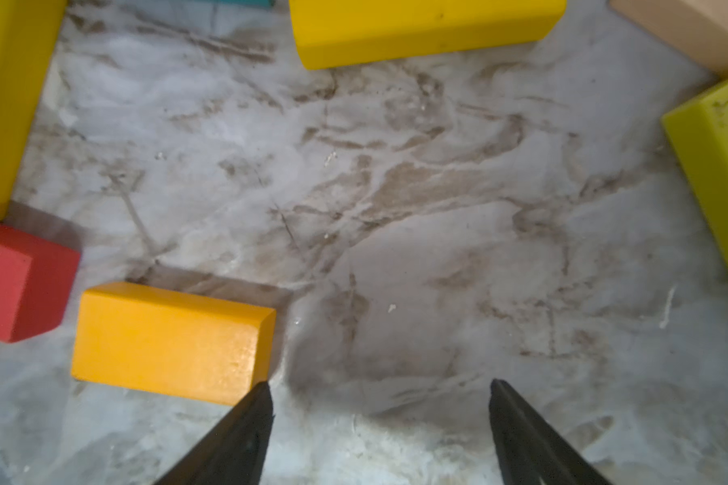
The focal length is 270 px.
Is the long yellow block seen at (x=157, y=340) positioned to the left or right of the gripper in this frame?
Left, judging by the image.
